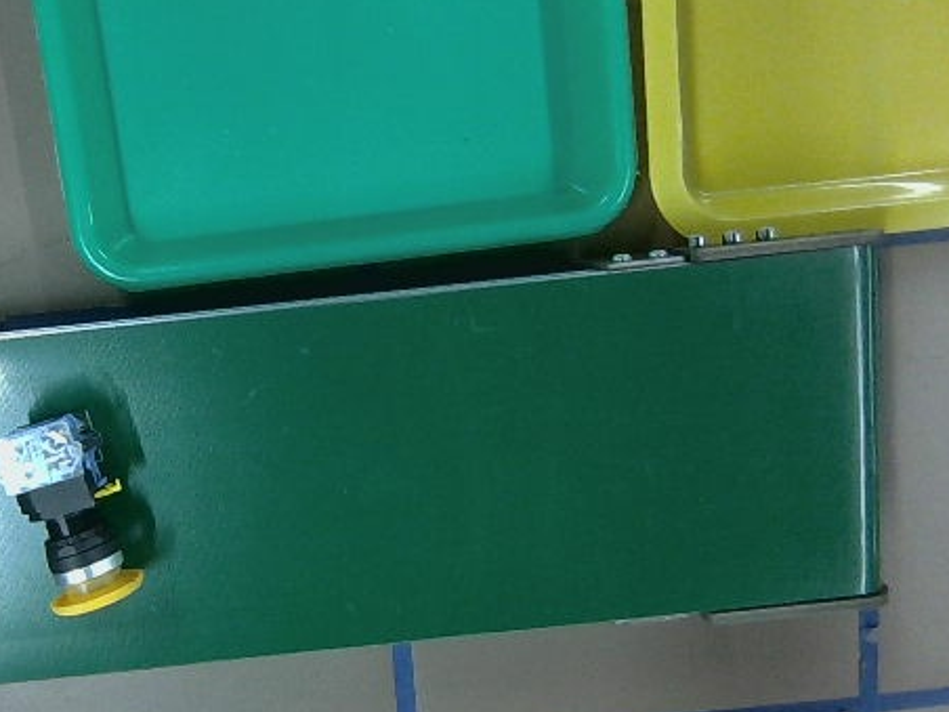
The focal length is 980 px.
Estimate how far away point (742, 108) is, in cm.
44.8
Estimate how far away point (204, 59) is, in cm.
44.5
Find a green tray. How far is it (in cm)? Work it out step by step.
Position in the image: (303, 78)
Edges: (50, 91), (626, 54)
Size in pixels = √((626 − 50)² + (91 − 54)²) = 577 px
Actual size ≈ 25.0 cm
Distance = focal length × actual size ÷ size in pixels = 980 × 25.0 ÷ 577 = 42.5 cm
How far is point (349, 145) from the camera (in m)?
0.452
